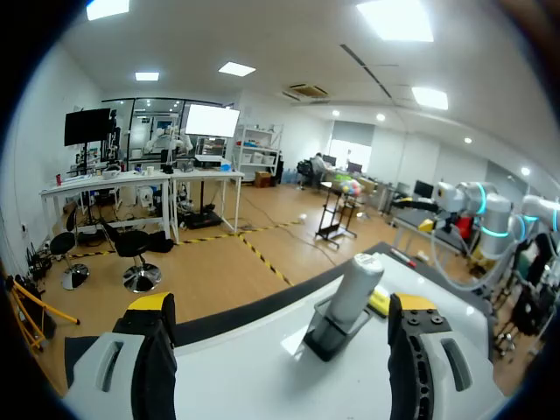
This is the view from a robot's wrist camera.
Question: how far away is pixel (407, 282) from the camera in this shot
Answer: 0.50 m

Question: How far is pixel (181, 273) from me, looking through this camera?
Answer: 1.38 m

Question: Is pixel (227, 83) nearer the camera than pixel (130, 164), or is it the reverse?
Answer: Pixel (130, 164)

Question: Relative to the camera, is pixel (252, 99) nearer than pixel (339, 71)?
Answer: No

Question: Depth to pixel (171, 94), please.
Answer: 3.65 m

